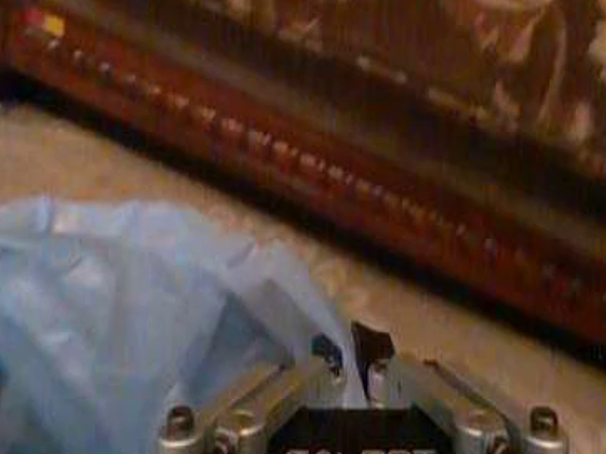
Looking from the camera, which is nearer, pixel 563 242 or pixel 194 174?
pixel 563 242

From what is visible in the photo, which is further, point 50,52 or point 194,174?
point 194,174

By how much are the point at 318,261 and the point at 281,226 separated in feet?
0.242

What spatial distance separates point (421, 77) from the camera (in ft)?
1.956

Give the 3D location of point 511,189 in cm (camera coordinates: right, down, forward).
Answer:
(27.8, -3.8, 71.5)

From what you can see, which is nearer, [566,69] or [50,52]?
[566,69]

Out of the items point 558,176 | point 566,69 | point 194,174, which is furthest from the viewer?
point 194,174

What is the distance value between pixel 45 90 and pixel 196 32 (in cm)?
36.3

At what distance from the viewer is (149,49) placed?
0.751 metres

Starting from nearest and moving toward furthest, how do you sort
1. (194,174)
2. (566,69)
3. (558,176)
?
(566,69) < (558,176) < (194,174)

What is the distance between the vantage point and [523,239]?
0.730m

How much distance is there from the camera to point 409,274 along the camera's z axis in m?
0.874

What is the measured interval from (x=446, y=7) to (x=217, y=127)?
13.40 inches

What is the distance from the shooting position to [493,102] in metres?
0.588

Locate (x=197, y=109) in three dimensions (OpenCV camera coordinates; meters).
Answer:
(-0.147, -0.125, 0.758)

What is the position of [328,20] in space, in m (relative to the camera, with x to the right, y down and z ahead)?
(0.028, -0.174, 0.597)

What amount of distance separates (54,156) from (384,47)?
0.525 m

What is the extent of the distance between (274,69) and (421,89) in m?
0.215

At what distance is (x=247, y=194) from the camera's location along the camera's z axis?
2.924 feet

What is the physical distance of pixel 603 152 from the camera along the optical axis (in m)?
0.580

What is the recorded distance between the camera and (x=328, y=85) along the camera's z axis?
716mm

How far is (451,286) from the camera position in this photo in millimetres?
884

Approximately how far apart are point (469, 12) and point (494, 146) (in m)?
0.176
